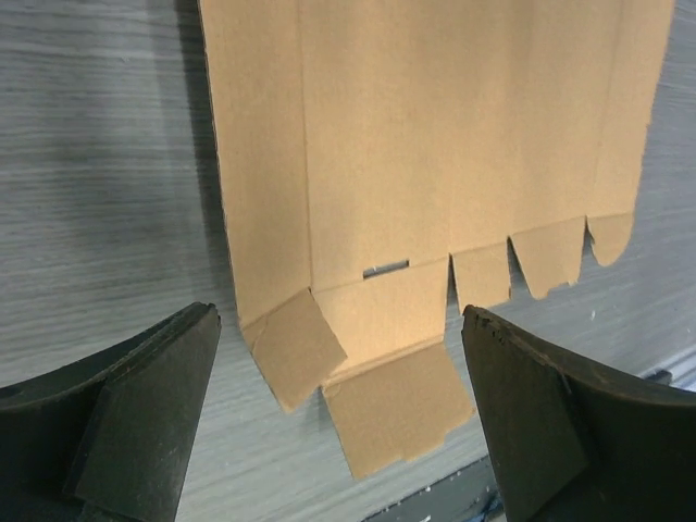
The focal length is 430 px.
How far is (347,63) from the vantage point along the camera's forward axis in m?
0.18

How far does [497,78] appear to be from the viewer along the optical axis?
0.23 metres

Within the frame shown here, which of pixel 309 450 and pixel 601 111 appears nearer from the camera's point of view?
pixel 309 450

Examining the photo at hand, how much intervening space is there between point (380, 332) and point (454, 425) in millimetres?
72

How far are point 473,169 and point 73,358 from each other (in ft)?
0.69

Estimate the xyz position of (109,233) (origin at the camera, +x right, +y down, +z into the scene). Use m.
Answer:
(-0.085, -0.011, 0.151)

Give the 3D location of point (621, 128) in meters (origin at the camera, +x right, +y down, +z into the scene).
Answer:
(0.202, -0.100, 0.313)

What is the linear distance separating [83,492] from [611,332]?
442mm

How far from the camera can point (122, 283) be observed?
15.8 cm

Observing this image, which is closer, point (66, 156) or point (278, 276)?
point (66, 156)

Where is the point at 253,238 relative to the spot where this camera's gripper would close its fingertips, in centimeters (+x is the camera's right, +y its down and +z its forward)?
(-3.5, -2.8, 2.5)

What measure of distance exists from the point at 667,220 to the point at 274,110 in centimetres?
40.5

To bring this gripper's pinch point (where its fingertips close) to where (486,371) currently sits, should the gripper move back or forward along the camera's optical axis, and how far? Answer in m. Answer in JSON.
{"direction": "back", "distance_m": 0.026}

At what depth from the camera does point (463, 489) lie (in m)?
0.33

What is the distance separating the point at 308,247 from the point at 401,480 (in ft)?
0.61

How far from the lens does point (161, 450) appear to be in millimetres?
103

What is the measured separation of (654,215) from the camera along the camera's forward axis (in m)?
0.38

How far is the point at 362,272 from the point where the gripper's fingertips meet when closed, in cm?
6.9

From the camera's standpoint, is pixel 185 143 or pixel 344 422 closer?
pixel 185 143

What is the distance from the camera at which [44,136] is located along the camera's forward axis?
0.438 feet

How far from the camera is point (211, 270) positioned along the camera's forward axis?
6.89 inches

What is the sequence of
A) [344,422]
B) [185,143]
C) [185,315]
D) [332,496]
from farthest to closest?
1. [332,496]
2. [344,422]
3. [185,143]
4. [185,315]

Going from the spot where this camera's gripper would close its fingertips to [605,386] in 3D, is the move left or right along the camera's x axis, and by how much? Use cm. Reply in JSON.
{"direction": "right", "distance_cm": 4.8}

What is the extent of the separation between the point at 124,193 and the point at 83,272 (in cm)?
3.2

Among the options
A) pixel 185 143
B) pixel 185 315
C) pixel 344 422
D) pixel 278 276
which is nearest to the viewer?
pixel 185 315

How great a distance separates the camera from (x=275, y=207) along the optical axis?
17.9cm

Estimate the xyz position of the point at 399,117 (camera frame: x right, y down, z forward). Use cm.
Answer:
(2.4, -7.0, 20.4)
